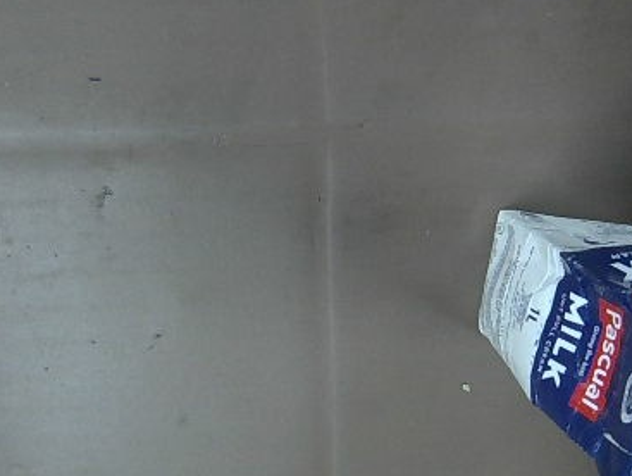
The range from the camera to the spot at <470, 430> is 46 cm.
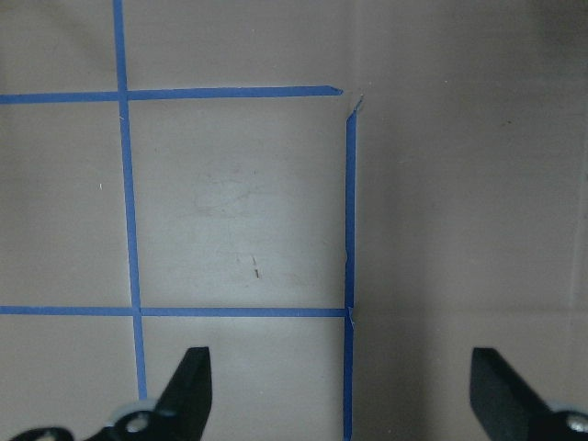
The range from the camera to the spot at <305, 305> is 48 cm.
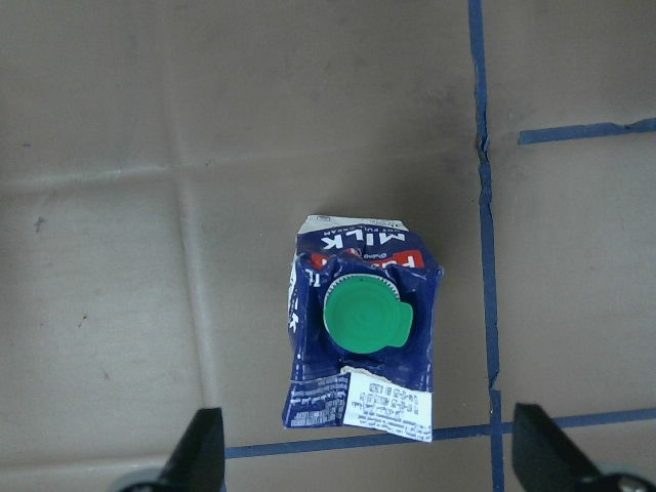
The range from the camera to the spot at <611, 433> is 40 cm.
